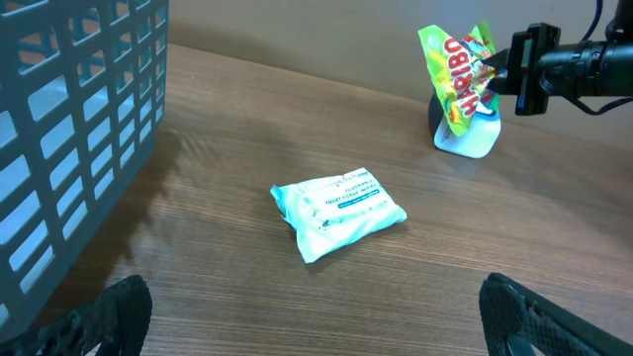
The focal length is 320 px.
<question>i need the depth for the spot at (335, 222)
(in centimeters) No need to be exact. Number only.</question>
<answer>29</answer>
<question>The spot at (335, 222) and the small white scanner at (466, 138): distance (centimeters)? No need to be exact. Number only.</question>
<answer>28</answer>
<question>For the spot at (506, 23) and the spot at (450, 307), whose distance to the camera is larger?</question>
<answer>spot at (506, 23)</answer>
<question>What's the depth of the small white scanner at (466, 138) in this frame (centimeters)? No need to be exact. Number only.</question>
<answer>47</answer>
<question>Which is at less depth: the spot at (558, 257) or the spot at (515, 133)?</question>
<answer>spot at (558, 257)</answer>
